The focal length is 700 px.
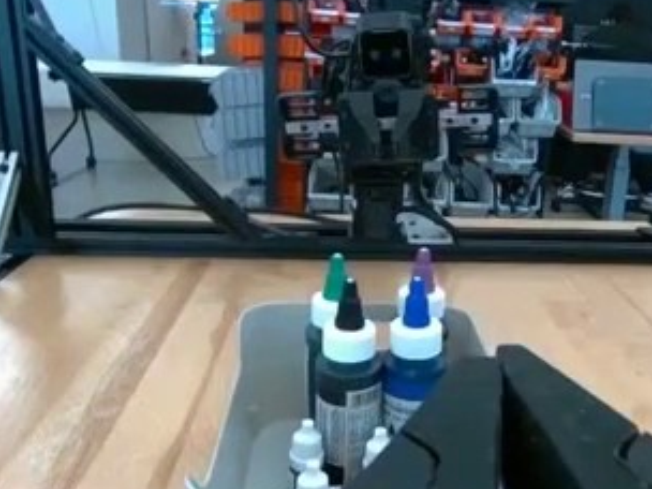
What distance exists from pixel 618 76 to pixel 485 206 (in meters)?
0.632

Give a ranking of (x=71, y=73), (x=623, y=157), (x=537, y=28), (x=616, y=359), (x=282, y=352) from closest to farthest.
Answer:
(x=282, y=352) → (x=616, y=359) → (x=71, y=73) → (x=537, y=28) → (x=623, y=157)

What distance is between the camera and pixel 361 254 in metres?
0.746

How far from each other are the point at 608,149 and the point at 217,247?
85.03 inches

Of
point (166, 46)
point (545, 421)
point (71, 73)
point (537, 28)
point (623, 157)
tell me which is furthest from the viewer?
point (166, 46)

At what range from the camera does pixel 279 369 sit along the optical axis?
42.2 centimetres

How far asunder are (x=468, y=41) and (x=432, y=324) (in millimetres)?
2014

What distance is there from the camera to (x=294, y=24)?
2527mm

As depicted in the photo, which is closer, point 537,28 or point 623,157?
point 537,28

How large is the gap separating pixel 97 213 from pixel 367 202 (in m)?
0.337

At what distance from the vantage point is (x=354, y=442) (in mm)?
352

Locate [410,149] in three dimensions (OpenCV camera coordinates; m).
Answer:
(0.069, -0.077, 0.555)

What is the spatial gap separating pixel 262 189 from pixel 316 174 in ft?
1.686

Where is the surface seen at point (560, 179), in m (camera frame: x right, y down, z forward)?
(0.896, -0.250, 2.548)

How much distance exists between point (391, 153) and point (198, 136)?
334.2cm

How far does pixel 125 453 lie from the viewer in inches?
16.67

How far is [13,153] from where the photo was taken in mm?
727

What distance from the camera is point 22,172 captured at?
0.737m

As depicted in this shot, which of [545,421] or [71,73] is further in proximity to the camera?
[71,73]

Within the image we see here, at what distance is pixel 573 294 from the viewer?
2.145ft

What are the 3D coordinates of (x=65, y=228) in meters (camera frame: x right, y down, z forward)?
(-0.276, -0.017, 0.795)

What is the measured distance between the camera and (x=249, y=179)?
2870mm
